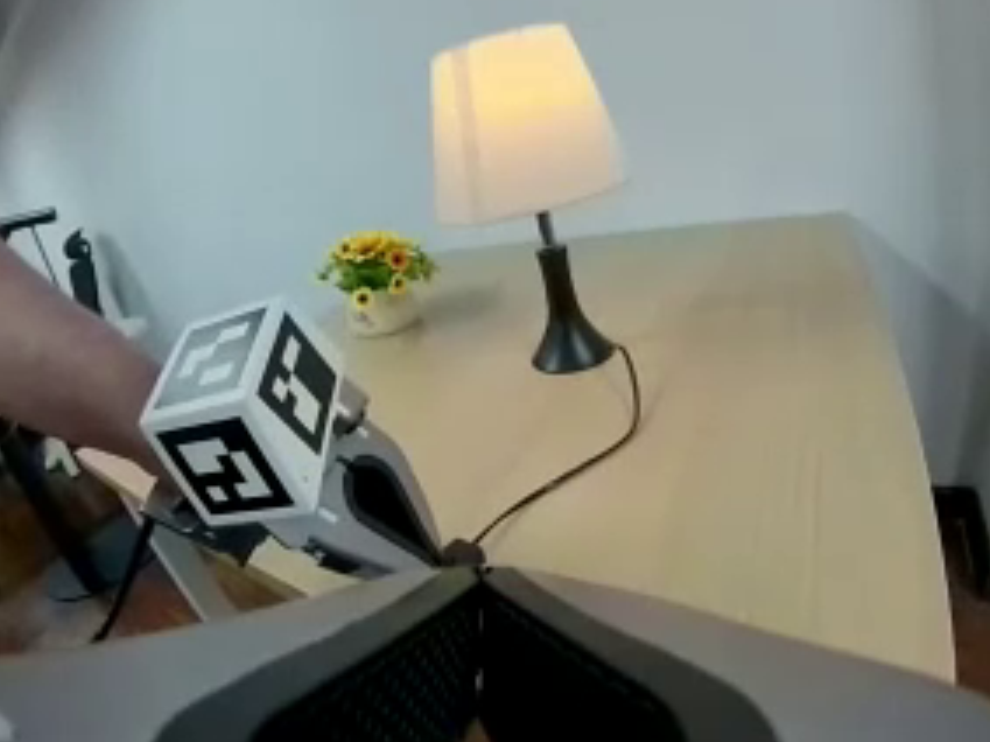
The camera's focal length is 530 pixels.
The shade near <522, 134> measures 15.6 centimetres across.
